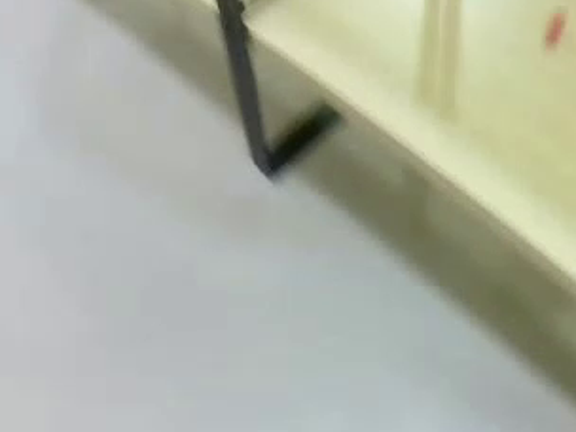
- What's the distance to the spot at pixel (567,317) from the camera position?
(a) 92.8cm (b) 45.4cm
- b
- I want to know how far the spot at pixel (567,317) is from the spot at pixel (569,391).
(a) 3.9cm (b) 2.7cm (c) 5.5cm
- c
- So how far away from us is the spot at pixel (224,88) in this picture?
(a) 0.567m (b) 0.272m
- a
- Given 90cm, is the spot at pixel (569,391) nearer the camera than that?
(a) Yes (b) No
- a
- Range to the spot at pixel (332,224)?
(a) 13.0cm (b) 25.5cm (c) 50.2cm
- c
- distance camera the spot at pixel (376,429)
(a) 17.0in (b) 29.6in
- a
